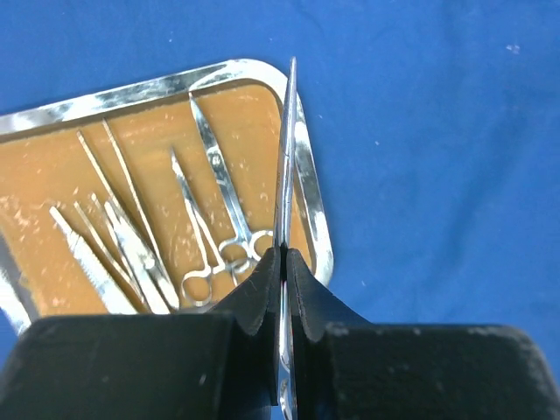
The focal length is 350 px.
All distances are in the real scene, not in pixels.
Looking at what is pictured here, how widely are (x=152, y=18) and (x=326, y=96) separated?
0.129 meters

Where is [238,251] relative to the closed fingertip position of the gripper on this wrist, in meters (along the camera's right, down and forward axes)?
(-0.037, 0.010, 0.122)

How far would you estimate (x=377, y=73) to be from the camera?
0.243 metres

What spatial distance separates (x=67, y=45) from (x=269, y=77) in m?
0.139

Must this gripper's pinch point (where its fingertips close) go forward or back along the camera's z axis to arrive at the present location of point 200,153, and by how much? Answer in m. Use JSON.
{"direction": "forward", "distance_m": 0.101}

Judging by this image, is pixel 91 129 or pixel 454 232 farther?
pixel 454 232

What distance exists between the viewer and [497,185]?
0.266 metres

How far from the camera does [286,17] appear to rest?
0.232m

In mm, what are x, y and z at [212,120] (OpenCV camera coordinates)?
(-53, -68, 245)

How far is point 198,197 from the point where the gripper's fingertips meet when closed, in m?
0.132

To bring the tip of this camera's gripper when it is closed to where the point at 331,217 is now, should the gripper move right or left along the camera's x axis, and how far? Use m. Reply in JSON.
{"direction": "right", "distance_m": 0.036}

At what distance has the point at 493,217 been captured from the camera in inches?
10.73

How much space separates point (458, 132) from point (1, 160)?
335mm

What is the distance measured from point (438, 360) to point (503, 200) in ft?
0.940

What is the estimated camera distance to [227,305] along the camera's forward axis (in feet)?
0.277

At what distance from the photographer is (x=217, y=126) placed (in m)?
0.246

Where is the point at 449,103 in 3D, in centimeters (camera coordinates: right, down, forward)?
(11.9, -8.2, 25.0)

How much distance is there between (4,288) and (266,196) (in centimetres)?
21.6

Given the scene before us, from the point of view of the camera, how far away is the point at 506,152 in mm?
260

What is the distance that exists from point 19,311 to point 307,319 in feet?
0.979

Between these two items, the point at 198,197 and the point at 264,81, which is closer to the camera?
the point at 264,81

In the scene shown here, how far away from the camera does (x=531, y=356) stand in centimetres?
3.2

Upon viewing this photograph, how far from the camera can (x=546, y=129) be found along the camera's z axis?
25.8 centimetres

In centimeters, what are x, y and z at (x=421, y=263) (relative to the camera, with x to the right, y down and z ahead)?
(11.0, 3.9, 28.0)
